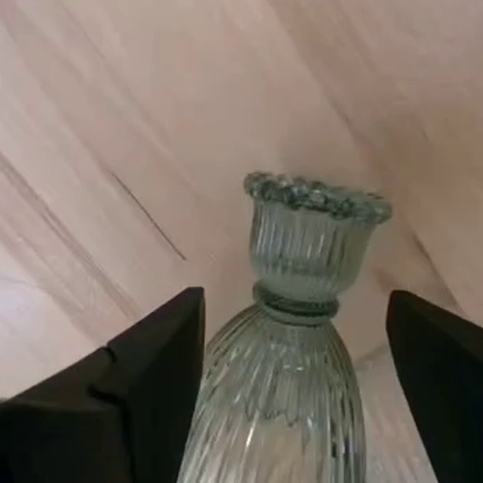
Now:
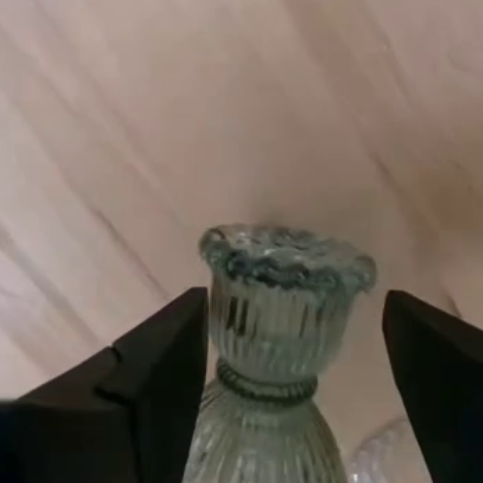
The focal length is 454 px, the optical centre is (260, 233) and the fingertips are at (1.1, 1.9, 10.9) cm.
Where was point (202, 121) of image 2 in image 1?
[198, 91]
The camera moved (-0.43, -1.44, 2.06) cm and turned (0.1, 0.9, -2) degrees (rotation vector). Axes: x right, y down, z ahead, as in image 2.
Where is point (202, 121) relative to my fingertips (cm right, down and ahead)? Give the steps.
Match in image 1: (198, 91)
Lens distortion: small
Without the rotation = (198, 91) rotated by (-0.1, -0.9, 2) degrees = (196, 89)
Parallax in y = 89 - 121 = -32 px
Pixels from centre = 89 - 233 = -144 px
Depth = (focal length * move down - pixels from centre * move ahead) / parallax = (454 * (-1.44) - (-144) * 2.06) / (-32) = (-653.76 - (-296.64)) / (-32) = -357.12 / (-32) = 11.2 cm
Right of the camera = (x - centre x) * depth / focal length = (202 - 260) * 11.2 / 454 = -1.4 cm
Down from the camera = (y - centre y) * depth / focal length = (121 - 233) * 11.2 / 454 = -2.8 cm
Offset = (right, down, depth) - fingertips = (-1.4, -2.8, 11.2) - (1.1, 1.9, 10.9) = (-2.5, -4.7, 0.3) cm
Between the fingers? no
